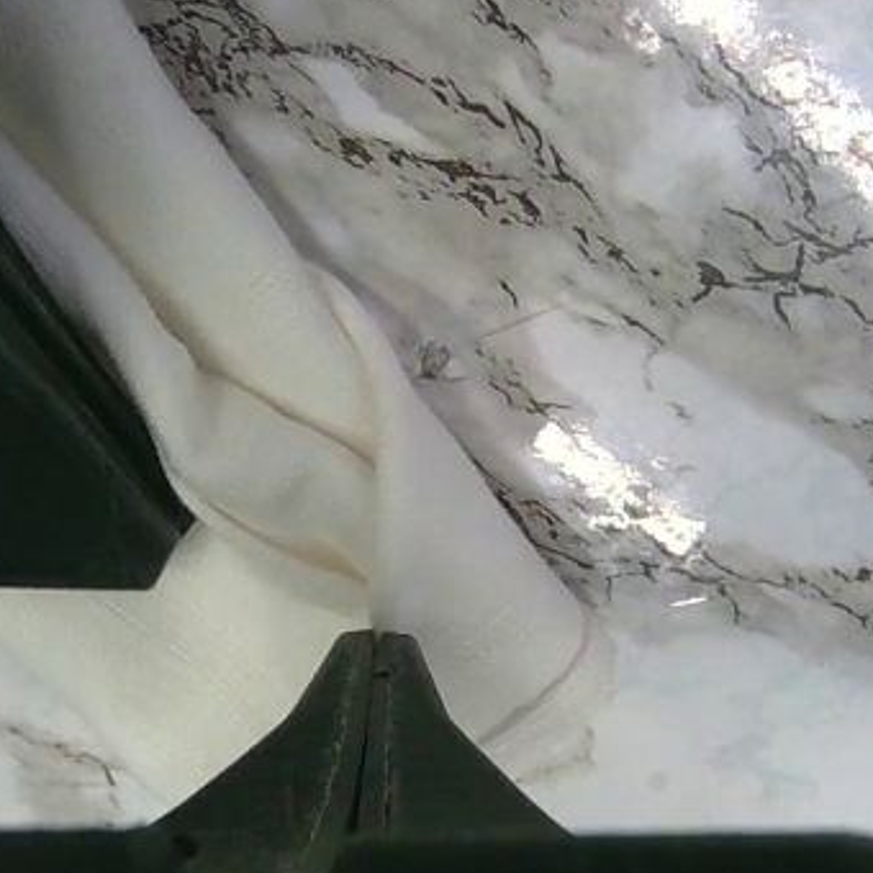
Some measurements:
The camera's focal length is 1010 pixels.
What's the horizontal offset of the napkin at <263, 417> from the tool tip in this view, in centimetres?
1.7 left

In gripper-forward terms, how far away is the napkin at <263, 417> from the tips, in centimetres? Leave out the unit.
2.6

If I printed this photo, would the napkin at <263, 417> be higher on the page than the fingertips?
yes

